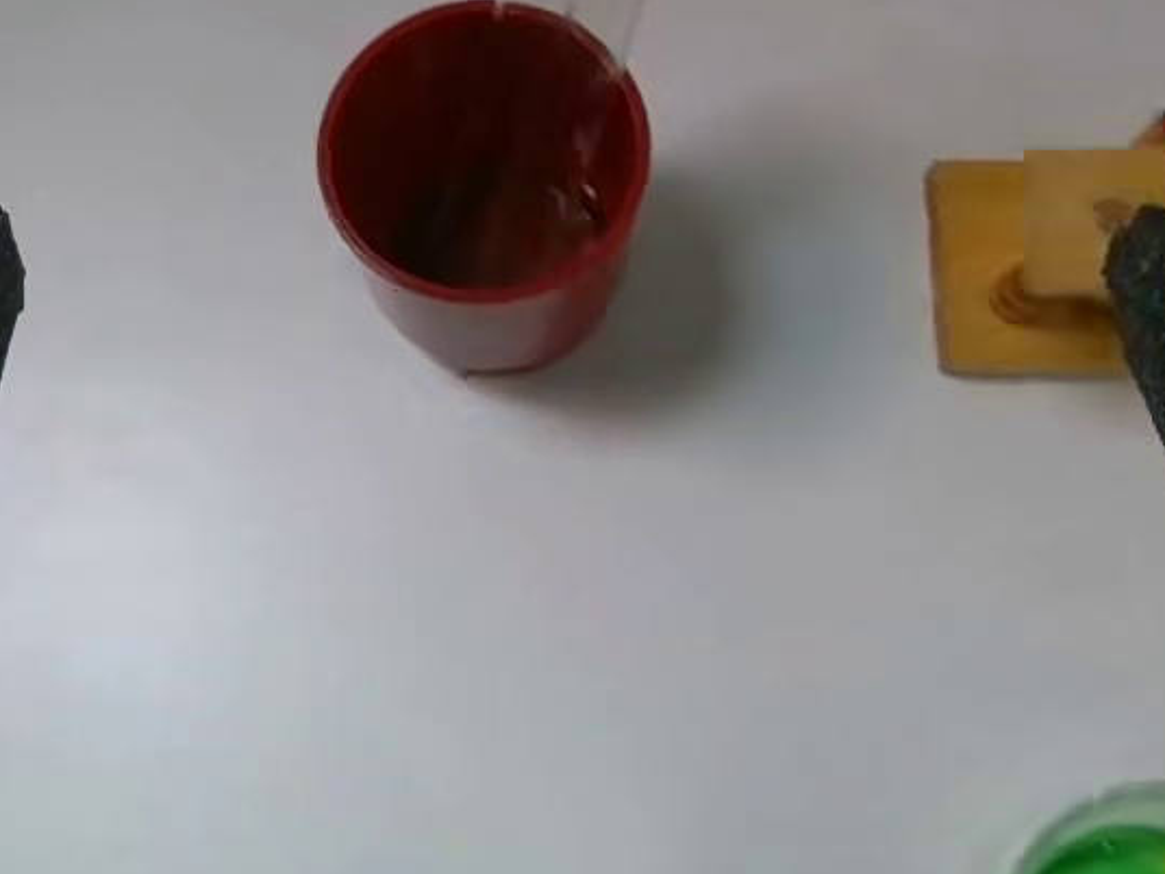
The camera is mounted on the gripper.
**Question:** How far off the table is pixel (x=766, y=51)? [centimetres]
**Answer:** Its height is 0.0 centimetres.

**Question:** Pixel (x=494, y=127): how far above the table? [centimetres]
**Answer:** Its height is 4.2 centimetres.

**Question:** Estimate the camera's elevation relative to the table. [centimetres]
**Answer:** It's 40.6 centimetres up.

